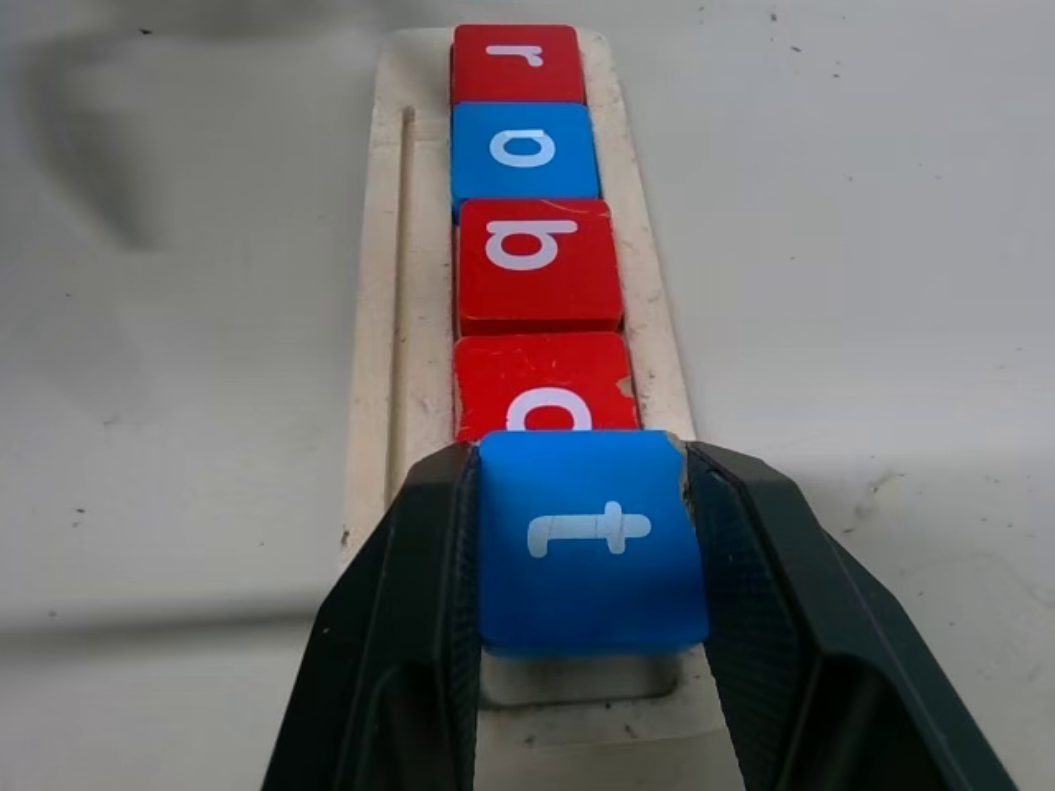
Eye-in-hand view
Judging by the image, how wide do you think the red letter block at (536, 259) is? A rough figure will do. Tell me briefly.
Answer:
About 30 mm across.
